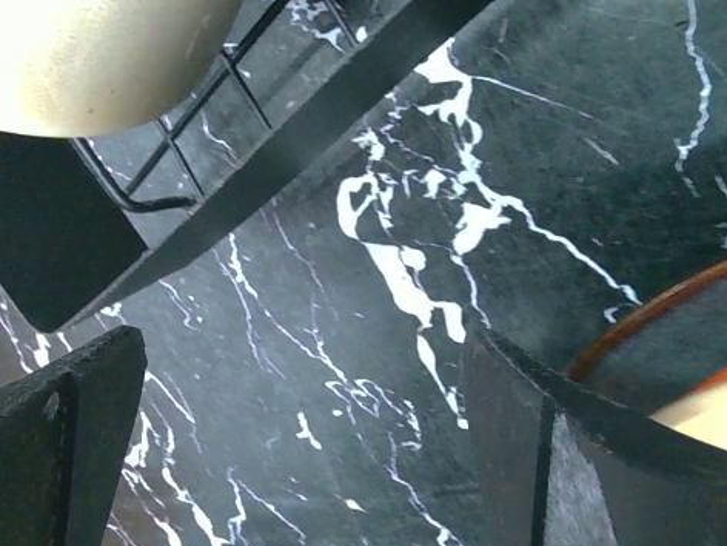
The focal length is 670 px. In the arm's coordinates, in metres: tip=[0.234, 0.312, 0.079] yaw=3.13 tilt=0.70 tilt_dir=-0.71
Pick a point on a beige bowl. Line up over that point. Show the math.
Beige bowl: pixel (26, 8)
Going straight down, the gripper lands at: (422, 244)
Offset right in the picture ≈ -0.030 m
Offset up in the picture ≈ 0.072 m
Picture right, in the arm's axes = (cos(yaw), sin(yaw)) = (cos(3.13), sin(3.13)) = (-1.000, 0.012)
Picture up, in the arm's axes = (-sin(yaw), cos(yaw)) = (-0.012, -1.000)
Move = offset right · picture right + offset up · picture up = -0.030 · (-1.000, 0.012) + 0.072 · (-0.012, -1.000) = (0.029, -0.072) m
Goal = tip + move = (0.234, 0.312) + (0.029, -0.072) = (0.263, 0.240) m
Length of the move = √(0.029² + (-0.072)²) = 0.078 m
Lined up to begin with (within 0.02 m)? 0.078 ≥ 0.02, so no
